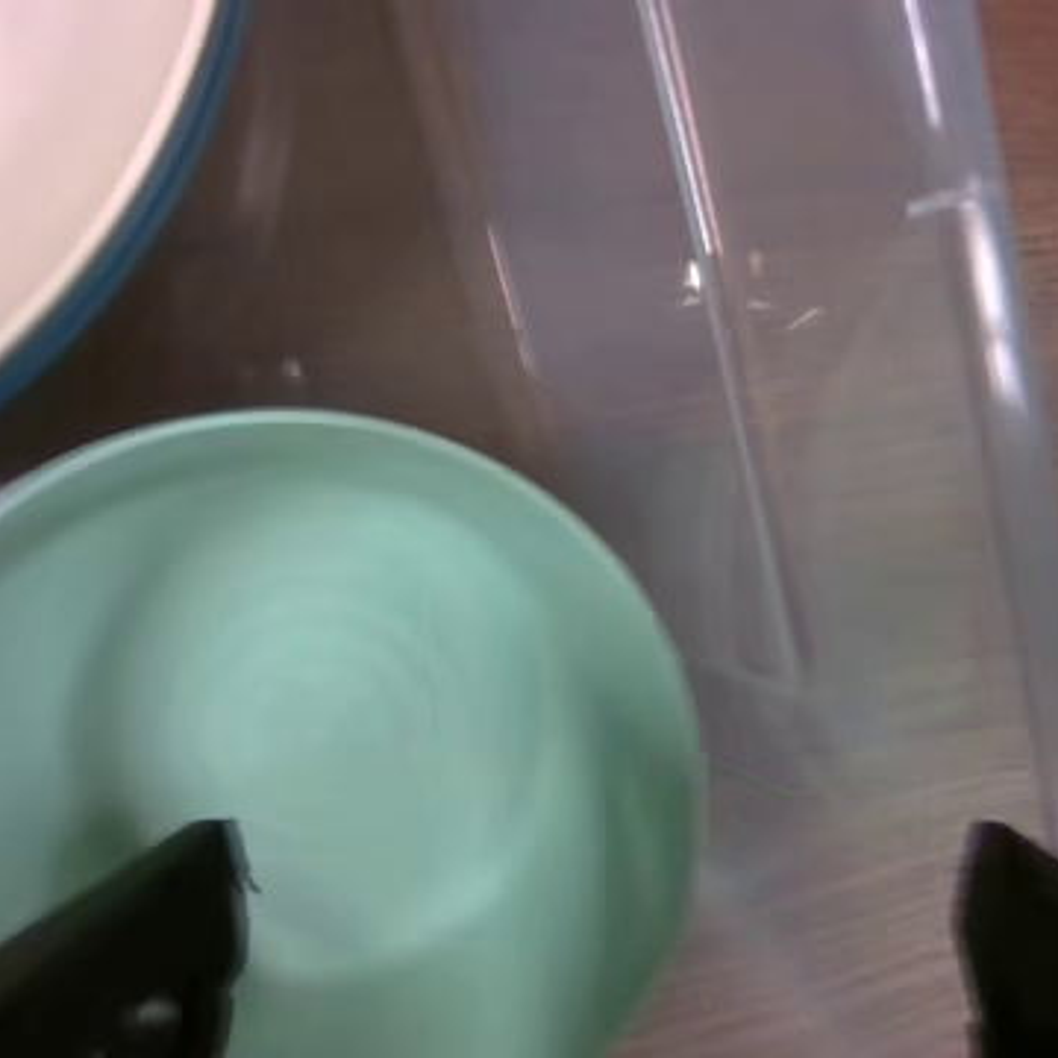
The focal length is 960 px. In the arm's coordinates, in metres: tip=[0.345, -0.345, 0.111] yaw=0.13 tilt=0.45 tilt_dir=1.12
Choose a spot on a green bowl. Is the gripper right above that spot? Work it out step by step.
Green bowl: at (274, 627)
Spot straight below the gripper: (487, 673)
Gap right in the image ≈ -0.038 m
Gap up in the image ≈ 0.009 m
Image right, in the arm's axes = (cos(yaw), sin(yaw)) = (cos(0.13), sin(0.13)) = (0.992, 0.130)
Image up, in the arm's axes = (-sin(yaw), cos(yaw)) = (-0.130, 0.992)
Move = gap right × image right + gap up × image up = -0.038 × (0.992, 0.130) + 0.009 × (-0.130, 0.992) = (-0.039, 0.004) m
Goal = tip + move = (0.345, -0.345) + (-0.039, 0.004) = (0.306, -0.341) m
Length of the move = √((-0.039)² + 0.004²) = 0.039 m
Lined up (within 0.02 m)? 0.039 ≥ 0.02, so no
